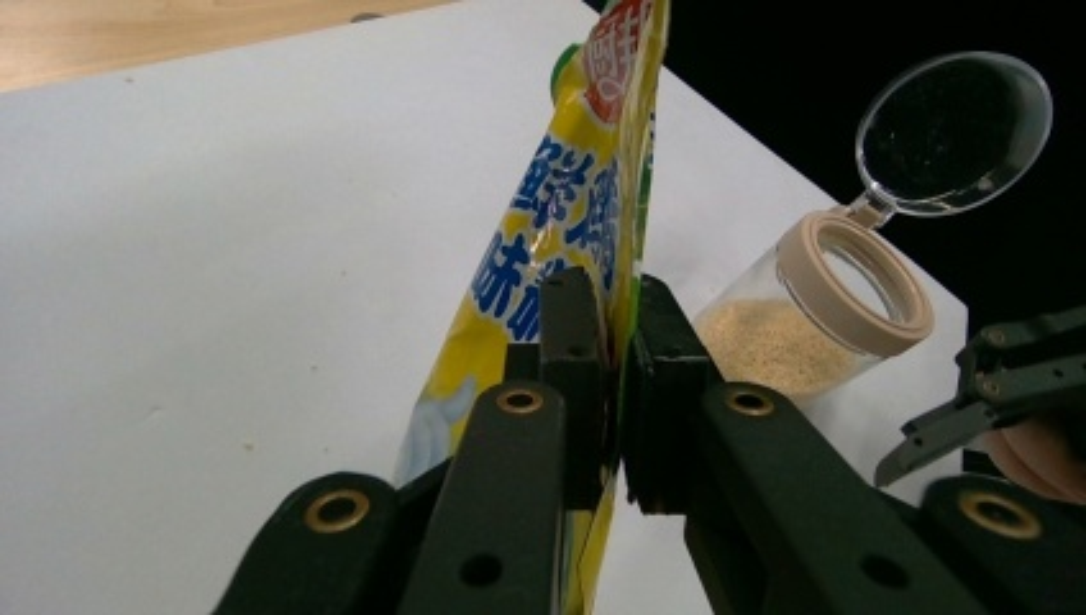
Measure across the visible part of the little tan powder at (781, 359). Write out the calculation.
Physical size ≈ 6.7 cm
Opposite edges: (718, 308), (819, 391)
Apparent size = √((819 − 718)² + (391 − 308)²) = 131 px
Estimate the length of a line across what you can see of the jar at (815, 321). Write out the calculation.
Physical size ≈ 7.4 cm
Opposite edges: (768, 250), (852, 376)
Apparent size = √((852 − 768)² + (376 − 250)²) = 151 px
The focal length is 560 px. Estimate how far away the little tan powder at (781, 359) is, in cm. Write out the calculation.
Depth = focal length × physical size ÷ apparent size = 560 × 6.7 ÷ 131 = 28.6 cm
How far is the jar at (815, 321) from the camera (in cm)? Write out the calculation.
Depth = focal length × physical size ÷ apparent size = 560 × 7.4 ÷ 151 = 27.4 cm
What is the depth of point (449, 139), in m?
0.34
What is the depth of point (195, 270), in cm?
22.9
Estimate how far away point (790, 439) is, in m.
0.07
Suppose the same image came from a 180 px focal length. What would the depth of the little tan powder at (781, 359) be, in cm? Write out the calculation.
Depth = focal length × physical size ÷ apparent size = 180 × 6.7 ÷ 131 = 9.2 cm
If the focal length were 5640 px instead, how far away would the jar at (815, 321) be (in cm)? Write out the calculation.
Depth = focal length × physical size ÷ apparent size = 5640 × 7.4 ÷ 151 = 276.4 cm
